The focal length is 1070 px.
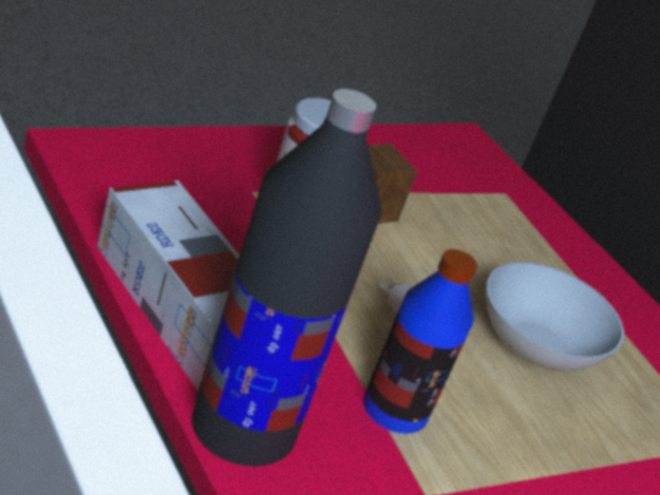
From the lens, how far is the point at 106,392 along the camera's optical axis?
0.789ft

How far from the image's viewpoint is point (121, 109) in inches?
105.20

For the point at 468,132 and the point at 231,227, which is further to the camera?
the point at 468,132

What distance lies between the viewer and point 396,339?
0.896 m

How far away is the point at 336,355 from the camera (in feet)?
3.265

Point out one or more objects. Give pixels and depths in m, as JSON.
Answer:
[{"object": "bowl", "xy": [551, 317], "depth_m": 1.128}, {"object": "bottle", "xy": [422, 346], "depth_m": 0.880}, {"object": "box", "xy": [170, 266], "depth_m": 0.918}]

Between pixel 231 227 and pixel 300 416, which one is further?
pixel 231 227

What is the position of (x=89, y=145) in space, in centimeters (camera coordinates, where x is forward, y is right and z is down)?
(116.1, -25.6, -10.9)

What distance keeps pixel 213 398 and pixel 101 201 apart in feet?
1.072

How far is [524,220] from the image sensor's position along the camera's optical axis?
1.299m

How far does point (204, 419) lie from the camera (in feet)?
2.795

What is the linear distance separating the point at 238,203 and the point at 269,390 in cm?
38.0

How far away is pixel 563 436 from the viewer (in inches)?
39.00

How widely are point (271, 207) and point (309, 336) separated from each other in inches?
4.18

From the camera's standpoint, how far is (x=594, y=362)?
1.028 meters

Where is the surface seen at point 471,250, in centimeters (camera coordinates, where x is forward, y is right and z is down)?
(120.8, 16.0, 0.3)

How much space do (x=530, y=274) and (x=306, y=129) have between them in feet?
0.927
